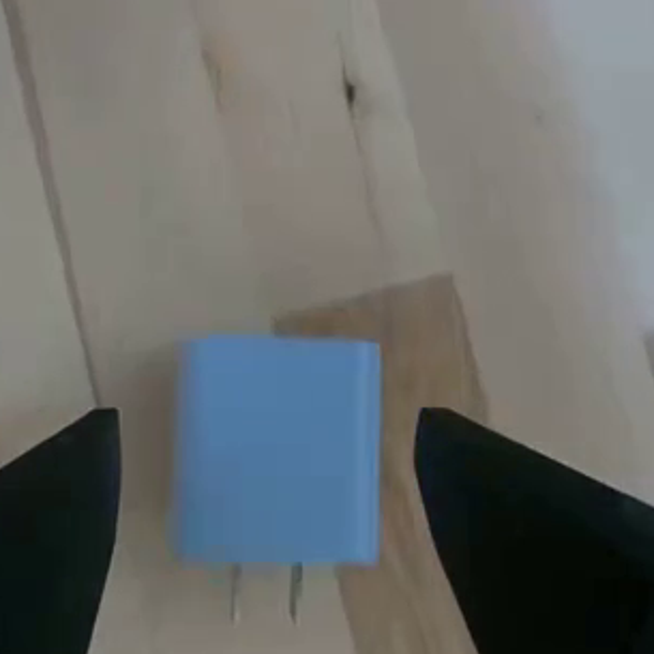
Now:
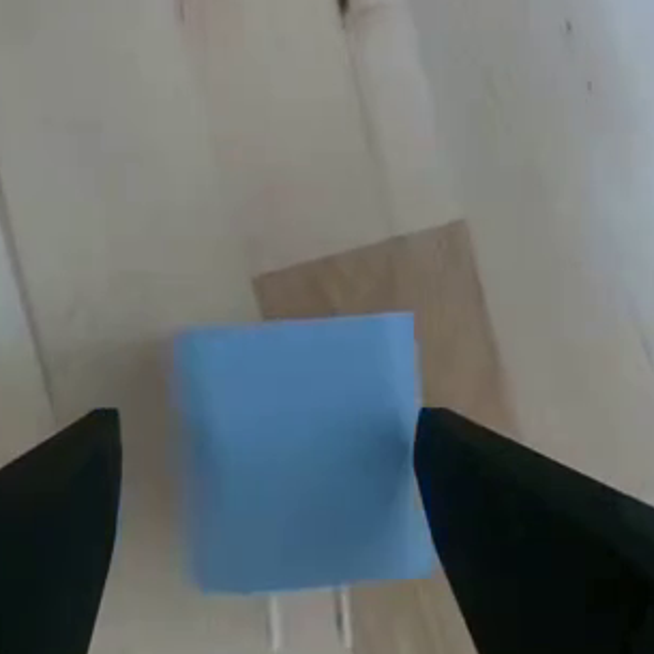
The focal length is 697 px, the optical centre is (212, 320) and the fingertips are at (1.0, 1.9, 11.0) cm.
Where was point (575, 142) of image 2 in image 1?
[548, 212]
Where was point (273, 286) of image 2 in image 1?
[289, 323]
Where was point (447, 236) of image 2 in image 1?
[437, 287]
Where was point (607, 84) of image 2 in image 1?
[575, 166]
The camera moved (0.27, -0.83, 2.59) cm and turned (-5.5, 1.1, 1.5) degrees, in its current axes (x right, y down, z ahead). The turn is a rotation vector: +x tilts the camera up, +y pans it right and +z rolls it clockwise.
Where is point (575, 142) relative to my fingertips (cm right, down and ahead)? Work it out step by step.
Same point in image 1: (548, 212)
Lens distortion: small
With the camera's turn undone = (548, 212) rotated by (5.5, -1.1, -1.5) degrees = (534, 135)
Disparity in x = 534 - 575 = -41 px
Pixels from centre = 534 - 212 = 322 px
Depth = (focal length * move right - pixels from centre * move ahead) / disparity = (697 * 0.27 - 322 * 2.59) / (-41) = (188.19 - 833.98) / (-41) = -645.79 / (-41) = 15.8 cm
Right of the camera = (x - centre x) * depth / focal length = (575 - 212) * 15.8 / 697 = 8.2 cm
Down from the camera = (y - centre y) * depth / focal length = (142 - 320) * 15.8 / 697 = -4.0 cm
From the fingertips = (right, down, depth) - fingertips = (8.2, -4.0, 15.8) - (1.0, 1.9, 11.0) = (7.2, -5.9, 4.8) cm
Between the fingers? no
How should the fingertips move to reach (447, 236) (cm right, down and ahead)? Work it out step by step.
Same point in image 1: (437, 287)
Lens distortion: small
With the camera's turn undone = (437, 287) rotated by (5.5, -1.1, -1.5) degrees = (423, 214)
Disparity in x = 423 - 447 = -24 px
Pixels from centre = 423 - 212 = 211 px
Depth = (focal length * move right - pixels from centre * move ahead) / disparity = (697 * 0.27 - 211 * 2.59) / (-24) = (188.19 - 546.49) / (-24) = -358.3 / (-24) = 14.9 cm
Right of the camera = (x - centre x) * depth / focal length = (447 - 212) * 14.9 / 697 = 5.0 cm
Down from the camera = (y - centre y) * depth / focal length = (236 - 320) * 14.9 / 697 = -1.8 cm
From the fingertips = (right, down, depth) - fingertips = (5.0, -1.8, 14.9) - (1.0, 1.9, 11.0) = (4.0, -3.7, 3.9) cm
Between the fingers? no
